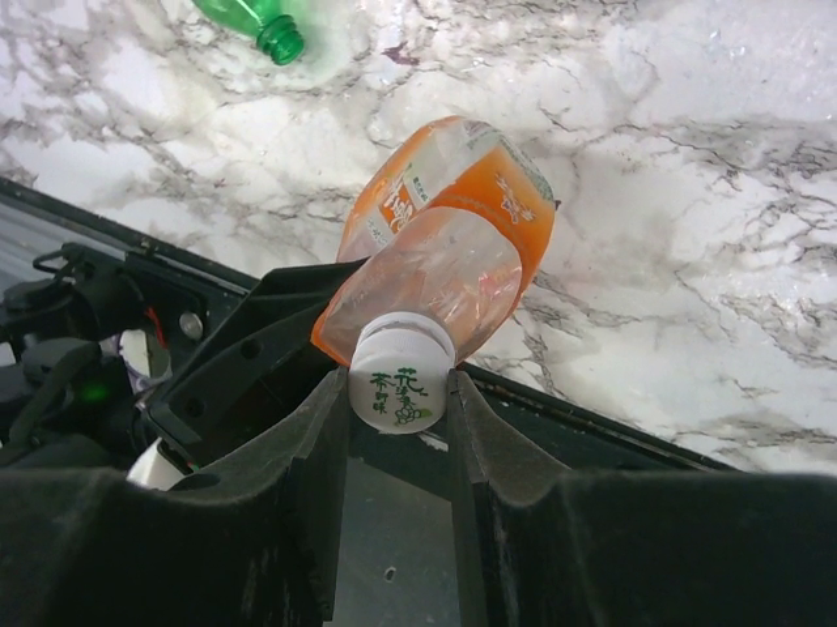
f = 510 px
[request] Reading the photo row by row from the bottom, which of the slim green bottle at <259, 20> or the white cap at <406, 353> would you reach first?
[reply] the white cap
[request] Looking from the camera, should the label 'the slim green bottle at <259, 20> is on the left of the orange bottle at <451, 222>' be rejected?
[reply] no
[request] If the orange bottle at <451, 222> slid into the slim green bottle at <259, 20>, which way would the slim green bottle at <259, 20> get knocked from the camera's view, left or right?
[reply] left
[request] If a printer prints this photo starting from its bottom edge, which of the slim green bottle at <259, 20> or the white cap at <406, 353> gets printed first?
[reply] the white cap
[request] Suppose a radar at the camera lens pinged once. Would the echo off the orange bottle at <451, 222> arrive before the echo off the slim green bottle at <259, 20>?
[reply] yes
